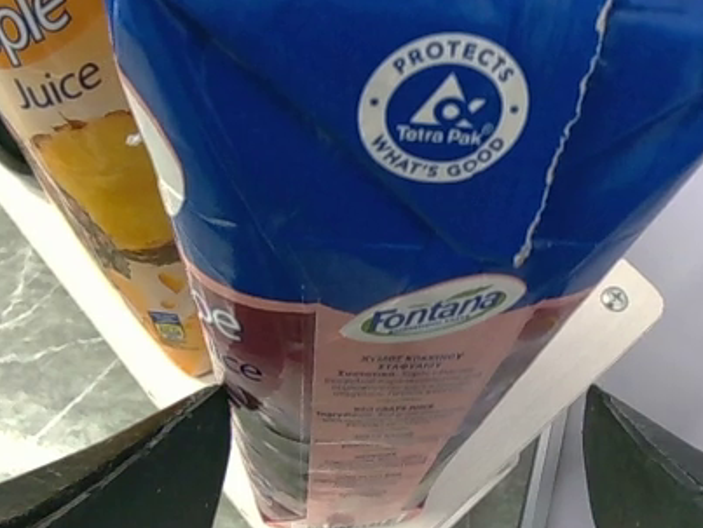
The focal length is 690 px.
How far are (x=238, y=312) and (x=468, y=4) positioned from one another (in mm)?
59

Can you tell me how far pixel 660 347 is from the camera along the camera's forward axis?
0.459 meters

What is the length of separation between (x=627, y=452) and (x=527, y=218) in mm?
51

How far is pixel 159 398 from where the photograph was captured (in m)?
0.273

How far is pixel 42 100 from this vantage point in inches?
6.06

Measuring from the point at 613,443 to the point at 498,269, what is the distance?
1.93 inches

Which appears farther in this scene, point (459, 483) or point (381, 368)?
point (459, 483)

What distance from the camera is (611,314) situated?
11.57 inches

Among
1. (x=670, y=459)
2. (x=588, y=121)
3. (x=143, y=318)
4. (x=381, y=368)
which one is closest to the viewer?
(x=588, y=121)

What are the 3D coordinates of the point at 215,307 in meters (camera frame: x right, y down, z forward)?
(-0.020, 0.007, 0.106)

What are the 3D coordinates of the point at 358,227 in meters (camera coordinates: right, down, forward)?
(0.001, -0.004, 0.081)

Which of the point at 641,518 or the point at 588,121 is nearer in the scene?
the point at 588,121

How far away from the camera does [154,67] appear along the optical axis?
0.065 meters

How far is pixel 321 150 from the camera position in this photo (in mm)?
71

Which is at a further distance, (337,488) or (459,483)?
(459,483)

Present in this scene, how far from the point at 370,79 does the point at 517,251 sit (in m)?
0.033

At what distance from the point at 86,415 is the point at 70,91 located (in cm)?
53.2

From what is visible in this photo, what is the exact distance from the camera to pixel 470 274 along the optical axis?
90 millimetres

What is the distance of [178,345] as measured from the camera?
0.831 ft

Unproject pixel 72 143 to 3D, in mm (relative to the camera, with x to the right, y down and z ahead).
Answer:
(-62, -27, 164)

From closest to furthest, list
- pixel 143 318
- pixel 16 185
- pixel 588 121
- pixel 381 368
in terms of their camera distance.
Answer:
1. pixel 588 121
2. pixel 381 368
3. pixel 143 318
4. pixel 16 185

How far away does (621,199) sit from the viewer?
79 millimetres

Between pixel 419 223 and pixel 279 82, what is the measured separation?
2.5cm
